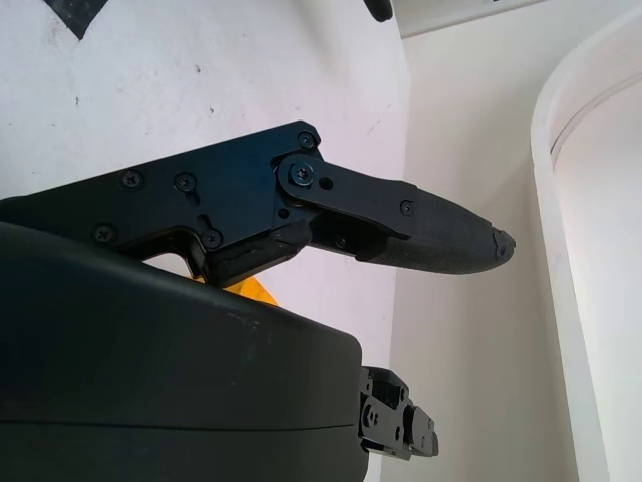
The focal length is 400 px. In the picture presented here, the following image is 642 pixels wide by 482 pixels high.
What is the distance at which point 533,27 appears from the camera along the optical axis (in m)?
1.111

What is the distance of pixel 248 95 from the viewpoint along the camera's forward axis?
0.300 metres

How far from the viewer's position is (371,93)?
597mm

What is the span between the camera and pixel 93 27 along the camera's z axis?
18.6 cm

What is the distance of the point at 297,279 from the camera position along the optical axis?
364 mm

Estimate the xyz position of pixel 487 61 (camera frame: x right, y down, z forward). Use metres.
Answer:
(0.443, -0.505, 1.098)

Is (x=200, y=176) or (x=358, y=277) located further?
(x=358, y=277)

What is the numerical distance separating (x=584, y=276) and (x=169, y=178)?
0.837 meters

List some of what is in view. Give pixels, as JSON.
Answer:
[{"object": "yellow block", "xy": [251, 292]}]

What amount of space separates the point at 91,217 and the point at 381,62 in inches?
26.71

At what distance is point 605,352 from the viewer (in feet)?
2.130

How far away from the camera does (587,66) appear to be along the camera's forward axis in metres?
0.937

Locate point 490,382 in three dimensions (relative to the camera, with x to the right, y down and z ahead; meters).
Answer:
(0.261, 0.227, 0.637)

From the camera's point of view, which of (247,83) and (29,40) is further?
(247,83)

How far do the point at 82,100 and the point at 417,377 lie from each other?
0.644 metres

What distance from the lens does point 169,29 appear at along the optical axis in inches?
9.04

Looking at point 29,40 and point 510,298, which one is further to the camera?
point 510,298

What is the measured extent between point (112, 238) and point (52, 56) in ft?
0.480
